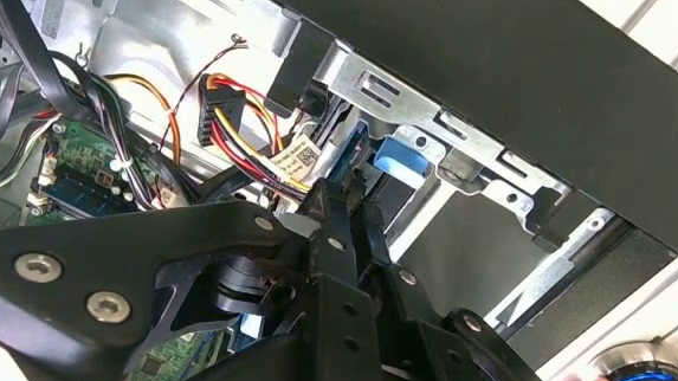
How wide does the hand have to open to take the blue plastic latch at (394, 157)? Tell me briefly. Just about 0.4 inches.
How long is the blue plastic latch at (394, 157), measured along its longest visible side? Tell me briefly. close to 0.6 inches
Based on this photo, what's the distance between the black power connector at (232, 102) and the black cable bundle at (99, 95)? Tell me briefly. Looks like 3.9 inches.
